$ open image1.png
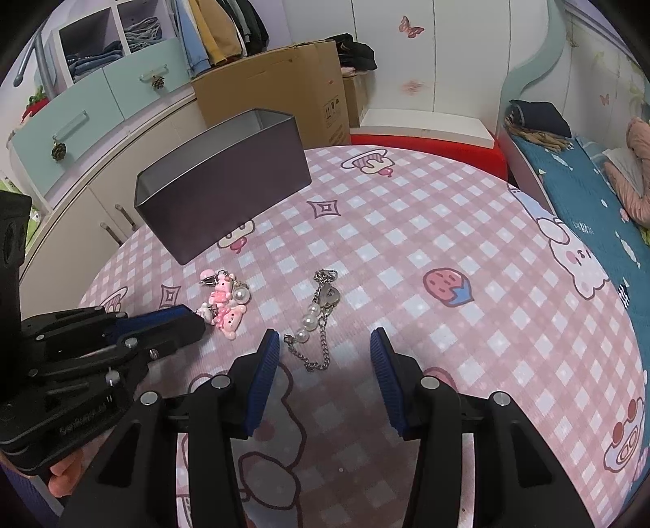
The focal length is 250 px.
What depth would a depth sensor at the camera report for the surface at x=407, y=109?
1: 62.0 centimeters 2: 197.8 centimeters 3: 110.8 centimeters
3
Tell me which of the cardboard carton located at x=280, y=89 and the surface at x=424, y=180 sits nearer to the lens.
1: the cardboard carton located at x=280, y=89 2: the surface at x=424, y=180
2
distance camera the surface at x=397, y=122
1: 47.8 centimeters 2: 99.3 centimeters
2
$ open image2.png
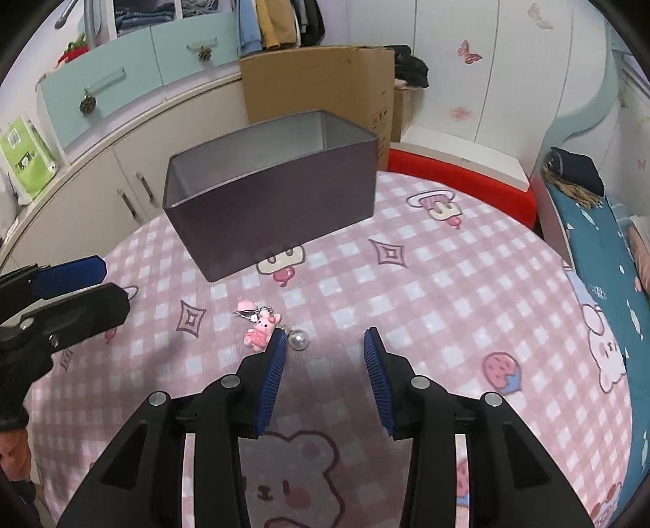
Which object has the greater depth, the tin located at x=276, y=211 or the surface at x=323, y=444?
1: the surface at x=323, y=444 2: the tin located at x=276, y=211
2
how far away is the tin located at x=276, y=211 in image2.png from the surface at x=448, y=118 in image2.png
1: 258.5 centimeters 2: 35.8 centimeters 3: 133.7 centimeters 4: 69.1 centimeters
3
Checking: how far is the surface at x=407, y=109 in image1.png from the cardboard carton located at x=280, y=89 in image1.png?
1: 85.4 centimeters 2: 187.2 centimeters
1
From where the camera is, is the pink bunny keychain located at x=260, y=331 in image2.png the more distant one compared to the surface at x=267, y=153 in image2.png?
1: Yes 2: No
2
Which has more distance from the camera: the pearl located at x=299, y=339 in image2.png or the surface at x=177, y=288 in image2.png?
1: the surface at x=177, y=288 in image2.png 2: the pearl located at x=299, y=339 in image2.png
1
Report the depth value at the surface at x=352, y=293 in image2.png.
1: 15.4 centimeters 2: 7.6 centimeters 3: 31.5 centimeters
1
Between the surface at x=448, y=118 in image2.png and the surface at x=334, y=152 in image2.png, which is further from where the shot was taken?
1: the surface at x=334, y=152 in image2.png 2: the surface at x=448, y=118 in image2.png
2
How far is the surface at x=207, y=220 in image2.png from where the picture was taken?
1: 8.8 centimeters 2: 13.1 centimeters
2
